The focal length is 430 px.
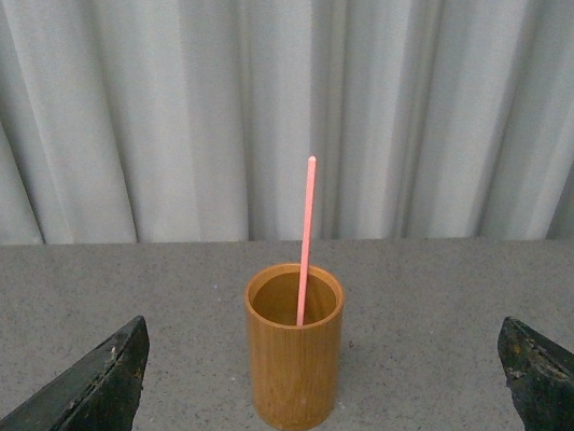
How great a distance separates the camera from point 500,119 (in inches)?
23.23

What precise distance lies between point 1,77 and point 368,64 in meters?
0.470

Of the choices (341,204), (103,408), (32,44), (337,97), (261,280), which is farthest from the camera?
(341,204)

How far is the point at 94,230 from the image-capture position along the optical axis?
630mm

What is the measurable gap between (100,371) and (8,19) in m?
0.538

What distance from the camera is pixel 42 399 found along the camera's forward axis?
0.069 m

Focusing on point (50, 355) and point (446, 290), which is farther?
point (446, 290)

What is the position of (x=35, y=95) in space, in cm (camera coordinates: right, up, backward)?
(-30.5, 14.5, -51.5)

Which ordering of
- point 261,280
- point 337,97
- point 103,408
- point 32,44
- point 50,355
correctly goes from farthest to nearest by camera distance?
point 337,97
point 32,44
point 50,355
point 261,280
point 103,408

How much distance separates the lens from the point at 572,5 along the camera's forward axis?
0.545 m

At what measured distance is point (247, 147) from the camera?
2.013 feet

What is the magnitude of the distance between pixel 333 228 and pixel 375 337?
0.249 metres

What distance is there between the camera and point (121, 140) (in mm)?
590

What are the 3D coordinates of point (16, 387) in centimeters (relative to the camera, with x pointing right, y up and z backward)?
(-26.9, -17.1, -41.1)

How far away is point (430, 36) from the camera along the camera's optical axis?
0.559 meters

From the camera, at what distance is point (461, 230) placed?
666 mm

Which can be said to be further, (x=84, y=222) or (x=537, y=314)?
(x=84, y=222)

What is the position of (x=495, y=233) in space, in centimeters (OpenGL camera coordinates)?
(34.4, -3.0, -70.8)

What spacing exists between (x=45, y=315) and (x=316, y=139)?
0.406 meters

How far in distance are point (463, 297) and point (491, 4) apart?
1.192 ft

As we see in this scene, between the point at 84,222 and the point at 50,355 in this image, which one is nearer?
the point at 50,355

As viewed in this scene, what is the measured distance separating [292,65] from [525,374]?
503 mm

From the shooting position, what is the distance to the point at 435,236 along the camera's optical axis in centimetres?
69.1
